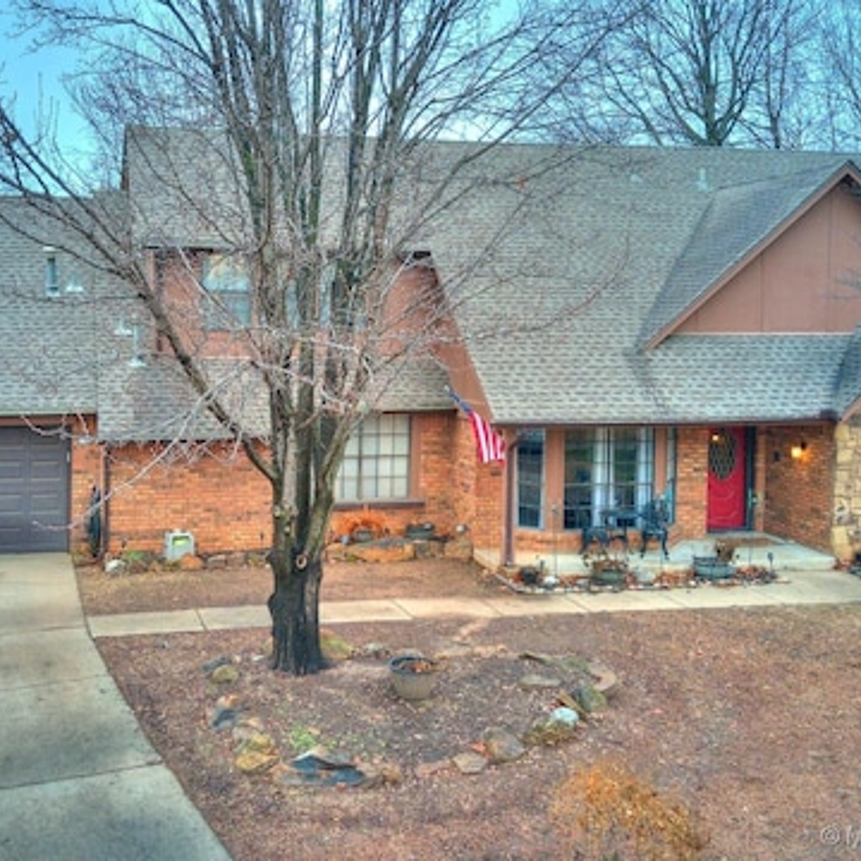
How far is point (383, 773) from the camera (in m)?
7.367
